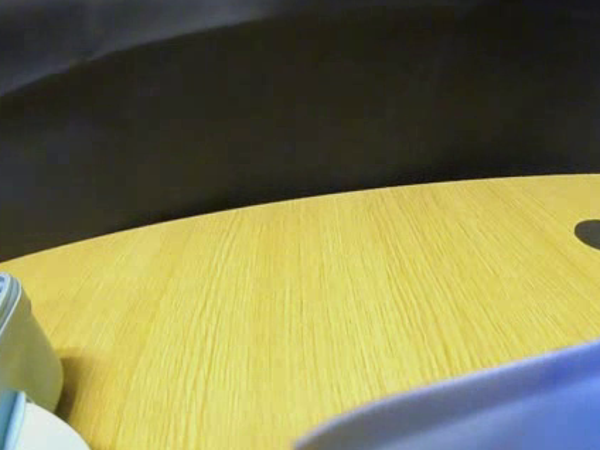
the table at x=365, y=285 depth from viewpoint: 26.3 centimetres
